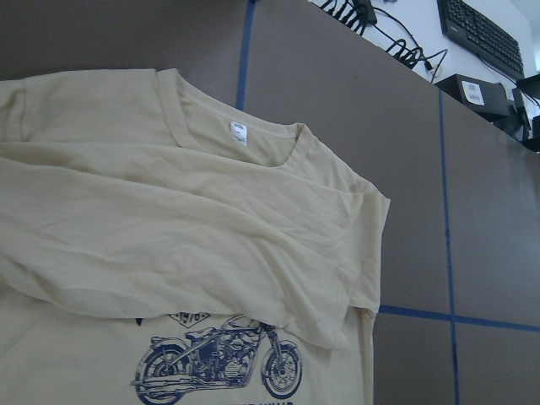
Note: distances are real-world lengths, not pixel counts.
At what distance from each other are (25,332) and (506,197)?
32.62 inches

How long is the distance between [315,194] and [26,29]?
32.5cm

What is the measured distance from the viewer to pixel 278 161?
0.45 metres

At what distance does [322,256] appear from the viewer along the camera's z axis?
459mm

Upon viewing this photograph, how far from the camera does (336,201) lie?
49.2 cm

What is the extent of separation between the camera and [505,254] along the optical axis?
73.4 cm

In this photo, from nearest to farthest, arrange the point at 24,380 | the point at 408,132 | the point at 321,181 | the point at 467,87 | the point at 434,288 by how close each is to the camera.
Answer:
the point at 24,380 < the point at 321,181 < the point at 434,288 < the point at 408,132 < the point at 467,87

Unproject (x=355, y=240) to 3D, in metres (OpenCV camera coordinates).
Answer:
(0.107, 0.046, 0.491)

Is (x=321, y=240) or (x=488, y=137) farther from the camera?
(x=488, y=137)

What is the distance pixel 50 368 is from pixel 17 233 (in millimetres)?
101

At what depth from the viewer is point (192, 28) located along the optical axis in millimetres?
418

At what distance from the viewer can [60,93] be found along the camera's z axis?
326mm

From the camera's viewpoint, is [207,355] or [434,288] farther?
[434,288]

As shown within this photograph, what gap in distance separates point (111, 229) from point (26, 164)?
7.9 centimetres

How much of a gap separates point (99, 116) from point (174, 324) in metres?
0.19

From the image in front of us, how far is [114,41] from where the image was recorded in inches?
14.30

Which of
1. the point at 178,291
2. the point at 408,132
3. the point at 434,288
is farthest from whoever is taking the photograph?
the point at 408,132

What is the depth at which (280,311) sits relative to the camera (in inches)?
16.16

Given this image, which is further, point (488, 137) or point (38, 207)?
point (488, 137)

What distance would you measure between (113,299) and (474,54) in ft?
3.70

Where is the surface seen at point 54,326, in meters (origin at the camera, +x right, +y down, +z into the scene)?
(-0.161, 0.092, 0.292)

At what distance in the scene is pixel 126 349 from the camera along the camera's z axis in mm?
318

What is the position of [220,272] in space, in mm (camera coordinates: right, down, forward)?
(-47, 65, 377)
